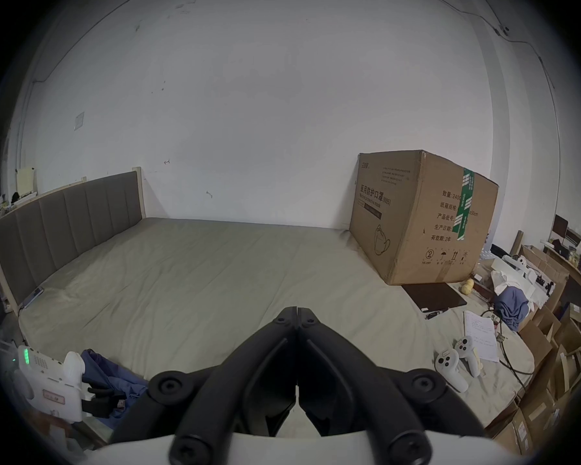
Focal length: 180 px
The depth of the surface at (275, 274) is 649 mm.
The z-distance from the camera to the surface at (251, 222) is 1180 mm.
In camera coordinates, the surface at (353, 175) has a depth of 1073 mm.
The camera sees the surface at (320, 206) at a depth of 1148 mm.
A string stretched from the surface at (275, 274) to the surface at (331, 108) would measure 970 mm.
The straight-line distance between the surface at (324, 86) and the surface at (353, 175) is 589 mm.
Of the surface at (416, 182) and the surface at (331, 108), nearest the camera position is the surface at (416, 182).
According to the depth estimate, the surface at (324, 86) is 863 mm from the camera.
